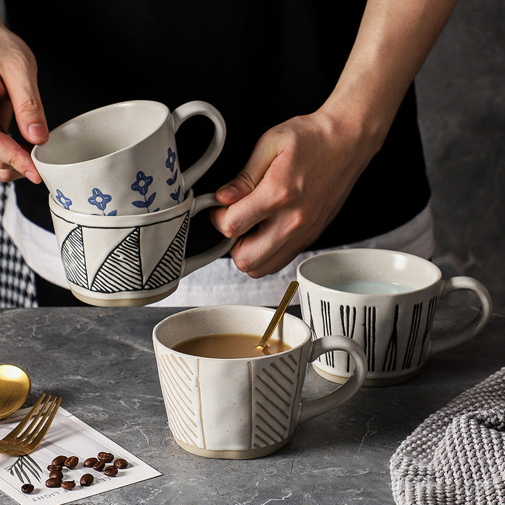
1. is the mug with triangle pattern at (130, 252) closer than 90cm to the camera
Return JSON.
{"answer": true}
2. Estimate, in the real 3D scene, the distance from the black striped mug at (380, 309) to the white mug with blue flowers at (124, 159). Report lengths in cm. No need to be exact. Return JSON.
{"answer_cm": 21}
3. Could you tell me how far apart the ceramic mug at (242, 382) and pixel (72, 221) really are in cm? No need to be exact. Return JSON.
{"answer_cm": 15}
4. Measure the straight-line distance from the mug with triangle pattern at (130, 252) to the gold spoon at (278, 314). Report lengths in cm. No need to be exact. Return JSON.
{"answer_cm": 11}
